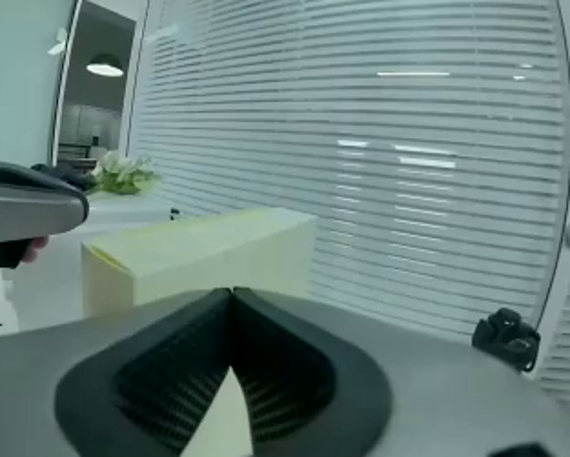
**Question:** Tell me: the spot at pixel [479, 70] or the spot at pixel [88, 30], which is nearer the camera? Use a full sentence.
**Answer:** Of the spot at pixel [479, 70] and the spot at pixel [88, 30], the lower depth value goes to the spot at pixel [479, 70].

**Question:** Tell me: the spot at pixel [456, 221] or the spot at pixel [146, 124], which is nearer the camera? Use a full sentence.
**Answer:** Of the spot at pixel [456, 221] and the spot at pixel [146, 124], the lower depth value goes to the spot at pixel [456, 221].

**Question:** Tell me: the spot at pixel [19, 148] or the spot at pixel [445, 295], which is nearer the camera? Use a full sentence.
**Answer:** Of the spot at pixel [19, 148] and the spot at pixel [445, 295], the lower depth value goes to the spot at pixel [445, 295].

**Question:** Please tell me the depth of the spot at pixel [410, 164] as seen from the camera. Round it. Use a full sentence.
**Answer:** The z-distance from the camera to the spot at pixel [410, 164] is 46cm.

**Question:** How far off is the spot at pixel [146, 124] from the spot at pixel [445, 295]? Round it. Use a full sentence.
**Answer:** The spot at pixel [445, 295] and the spot at pixel [146, 124] sit about 87cm from each other.

